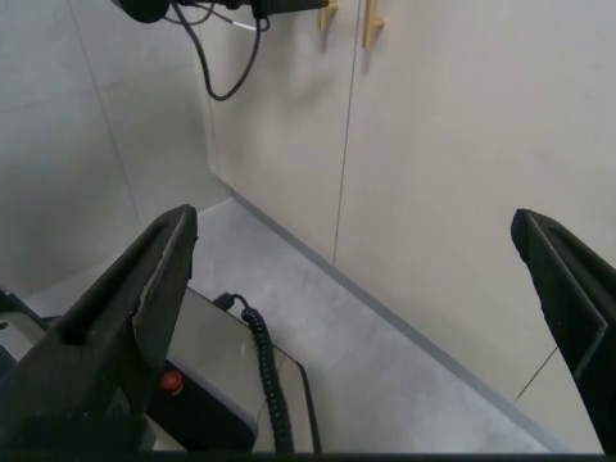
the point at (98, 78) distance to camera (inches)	31.3
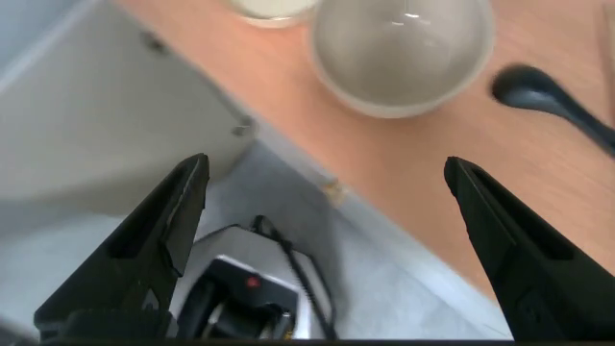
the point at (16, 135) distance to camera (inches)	18.4
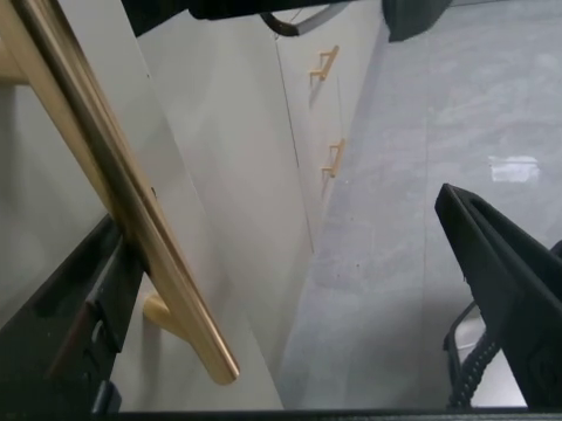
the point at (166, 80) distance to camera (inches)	12.3
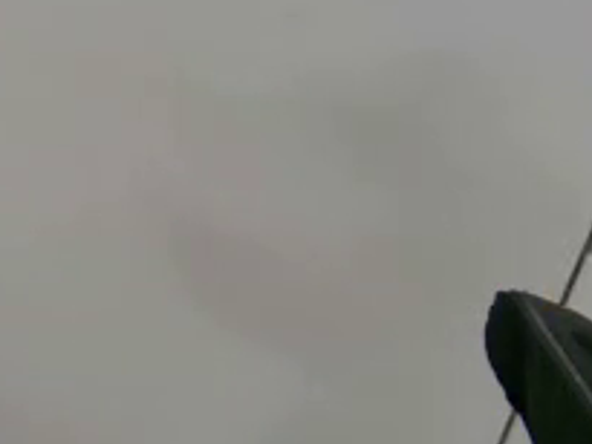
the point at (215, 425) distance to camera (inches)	17.3
